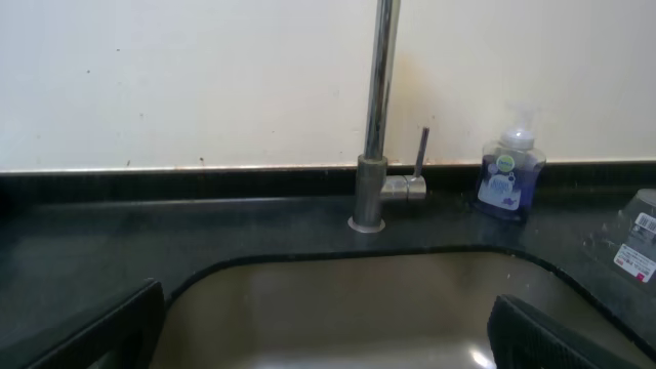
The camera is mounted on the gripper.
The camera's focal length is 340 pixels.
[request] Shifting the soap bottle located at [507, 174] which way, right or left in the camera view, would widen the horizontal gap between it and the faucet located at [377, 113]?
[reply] right
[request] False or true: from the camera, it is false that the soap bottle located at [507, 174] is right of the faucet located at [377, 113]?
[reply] false
